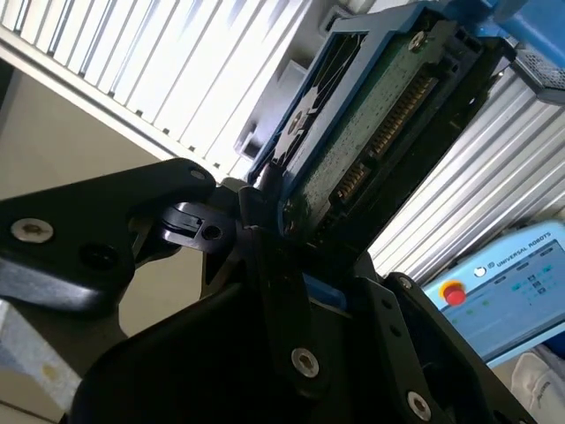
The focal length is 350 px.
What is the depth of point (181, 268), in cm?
158.3
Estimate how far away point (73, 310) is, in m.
0.065
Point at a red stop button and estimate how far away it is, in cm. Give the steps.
Position in the image: (454, 293)
Edges: (443, 295), (465, 295)
Apparent span = 465 - 443 = 22 px
Real span ≈ 3.1 cm
Distance = focal length * real span / apparent span = 350 * 3.1 / 22 = 49.3 cm
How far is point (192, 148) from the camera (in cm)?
47.8
